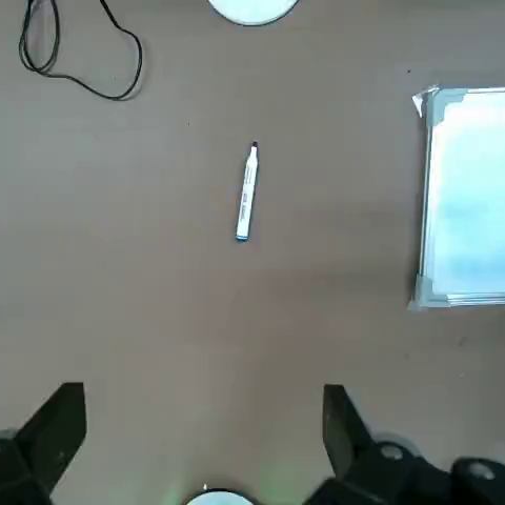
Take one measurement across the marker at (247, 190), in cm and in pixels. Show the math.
Actual span ~ 13.6 cm
Endpoints: (241, 241), (254, 143)
Span in the image = sqrt((254 - 241)**2 + (241 - 143)**2) = 99 px
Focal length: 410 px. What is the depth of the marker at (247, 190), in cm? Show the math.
Depth = focal length * actual span / span in the image = 410 * 13.6 / 99 = 56.3 cm
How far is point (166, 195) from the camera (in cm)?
57.7
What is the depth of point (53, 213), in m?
0.585
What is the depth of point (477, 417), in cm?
63.4
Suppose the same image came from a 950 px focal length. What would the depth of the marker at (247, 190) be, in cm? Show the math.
Depth = focal length * actual span / span in the image = 950 * 13.6 / 99 = 130.5 cm
